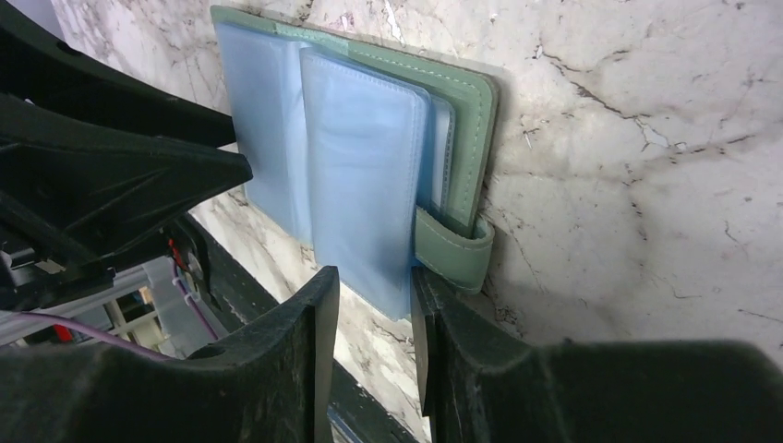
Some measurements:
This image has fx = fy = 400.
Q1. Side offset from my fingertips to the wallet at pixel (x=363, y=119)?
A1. 0.003 meters to the left

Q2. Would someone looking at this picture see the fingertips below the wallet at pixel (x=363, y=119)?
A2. yes

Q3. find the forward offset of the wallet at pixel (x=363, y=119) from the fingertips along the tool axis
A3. 0.030 meters

